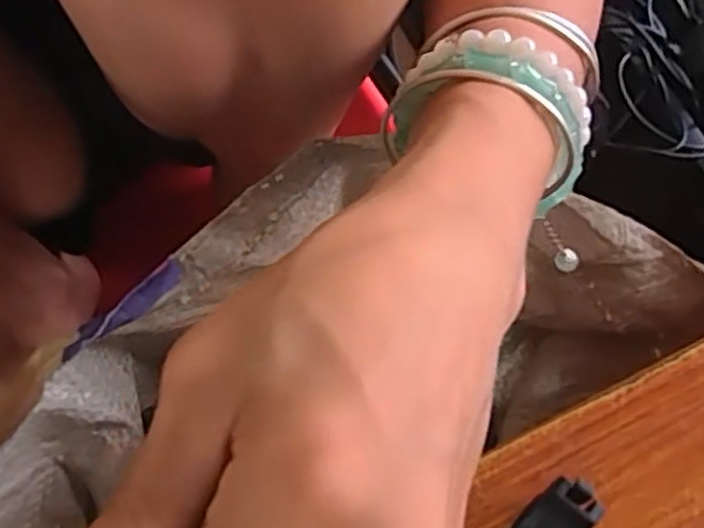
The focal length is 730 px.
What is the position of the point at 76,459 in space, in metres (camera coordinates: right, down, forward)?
(-0.127, 0.091, 0.336)

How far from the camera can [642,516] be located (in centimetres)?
21.6

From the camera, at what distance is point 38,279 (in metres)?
0.383

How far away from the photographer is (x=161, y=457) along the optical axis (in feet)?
0.466

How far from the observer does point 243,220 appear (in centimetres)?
26.1

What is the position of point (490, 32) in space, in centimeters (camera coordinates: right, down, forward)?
(3.9, -6.4, 20.6)

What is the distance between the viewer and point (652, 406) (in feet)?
0.750

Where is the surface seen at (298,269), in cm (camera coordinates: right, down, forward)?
(-1.1, 0.2, 14.6)

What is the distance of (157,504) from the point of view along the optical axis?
13.9cm

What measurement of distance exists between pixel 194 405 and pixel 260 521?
1.45 inches

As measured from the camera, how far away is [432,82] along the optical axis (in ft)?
0.696

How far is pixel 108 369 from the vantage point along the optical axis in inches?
12.93

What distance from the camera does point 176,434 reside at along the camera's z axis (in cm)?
14.3

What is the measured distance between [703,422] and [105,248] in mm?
373
